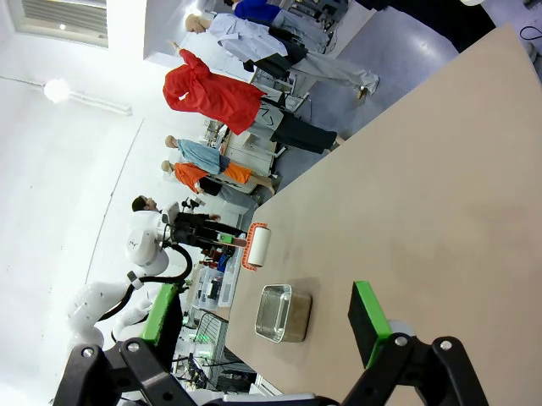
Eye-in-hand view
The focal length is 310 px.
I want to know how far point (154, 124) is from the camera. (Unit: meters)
3.75 m
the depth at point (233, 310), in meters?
1.17 m
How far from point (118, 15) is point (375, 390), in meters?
4.01 m
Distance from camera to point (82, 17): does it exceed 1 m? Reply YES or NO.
YES
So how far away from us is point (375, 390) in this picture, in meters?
0.07 m
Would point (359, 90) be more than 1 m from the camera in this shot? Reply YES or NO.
YES
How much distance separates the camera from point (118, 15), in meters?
2.79 m
